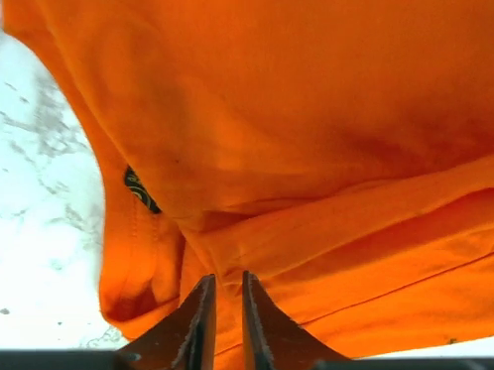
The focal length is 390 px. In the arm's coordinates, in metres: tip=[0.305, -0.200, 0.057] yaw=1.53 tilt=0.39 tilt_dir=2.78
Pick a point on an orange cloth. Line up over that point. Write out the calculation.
Orange cloth: at (339, 147)
Going straight down, the gripper lands at: (222, 259)
Error right in the picture: about 0.050 m
Error up in the picture: about 0.042 m
Picture right, in the arm's axes = (cos(yaw), sin(yaw)) = (cos(1.53), sin(1.53)) = (0.041, 0.999)
Picture up, in the arm's axes = (-sin(yaw), cos(yaw)) = (-0.999, 0.041)
Move = error right * picture right + error up * picture up = 0.050 * (0.041, 0.999) + 0.042 * (-0.999, 0.041) = (-0.040, 0.052) m
Goal = tip + move = (0.305, -0.200) + (-0.040, 0.052) = (0.265, -0.148) m
Length of the move = sqrt((-0.040)^2 + 0.052^2) = 0.066 m
Already lined up (within 0.02 m)? 0.066 >= 0.02, so no
